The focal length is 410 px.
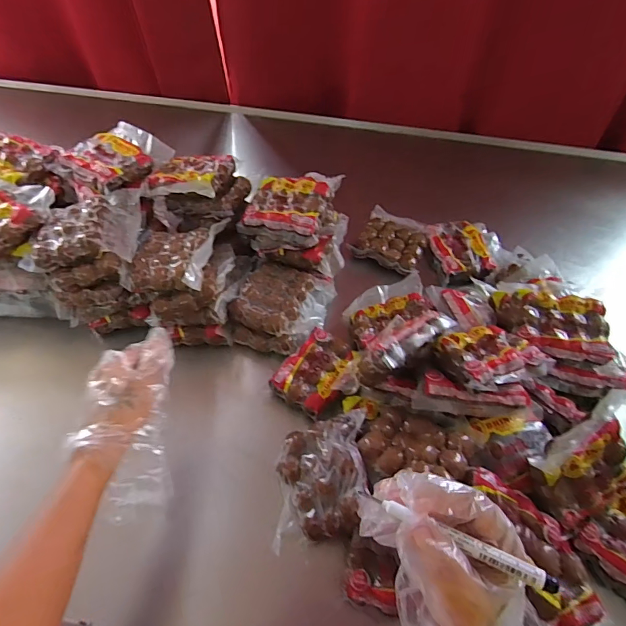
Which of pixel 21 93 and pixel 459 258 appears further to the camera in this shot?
pixel 21 93

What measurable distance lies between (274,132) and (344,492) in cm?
100.7

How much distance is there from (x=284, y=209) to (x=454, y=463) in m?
0.410

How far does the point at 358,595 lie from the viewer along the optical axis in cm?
43.4

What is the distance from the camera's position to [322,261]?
664 millimetres

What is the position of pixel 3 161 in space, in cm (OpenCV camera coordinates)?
(-49.3, -24.1, 65.8)

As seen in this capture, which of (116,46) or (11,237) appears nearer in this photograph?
(11,237)

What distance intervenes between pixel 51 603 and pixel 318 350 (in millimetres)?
398

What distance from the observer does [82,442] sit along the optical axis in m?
0.364

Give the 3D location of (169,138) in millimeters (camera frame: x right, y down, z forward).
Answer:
(-369, -449, 1066)

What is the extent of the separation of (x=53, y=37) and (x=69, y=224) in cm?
85.4

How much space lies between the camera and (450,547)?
26.1cm

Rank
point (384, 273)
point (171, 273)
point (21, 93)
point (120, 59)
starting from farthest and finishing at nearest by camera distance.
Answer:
point (21, 93)
point (120, 59)
point (384, 273)
point (171, 273)

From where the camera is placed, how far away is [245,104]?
1120 millimetres

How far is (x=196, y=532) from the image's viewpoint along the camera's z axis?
2.582 ft

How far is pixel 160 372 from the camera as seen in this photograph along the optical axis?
0.423 m

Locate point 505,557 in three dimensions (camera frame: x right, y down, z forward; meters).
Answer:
(0.122, 0.155, 0.263)

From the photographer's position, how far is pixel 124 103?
1.197m

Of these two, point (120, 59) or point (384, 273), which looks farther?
point (120, 59)

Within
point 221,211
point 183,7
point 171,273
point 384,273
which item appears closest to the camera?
point 171,273

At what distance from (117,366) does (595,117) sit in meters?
1.187

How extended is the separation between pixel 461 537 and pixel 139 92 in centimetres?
126.9

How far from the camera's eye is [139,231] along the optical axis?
0.648 m
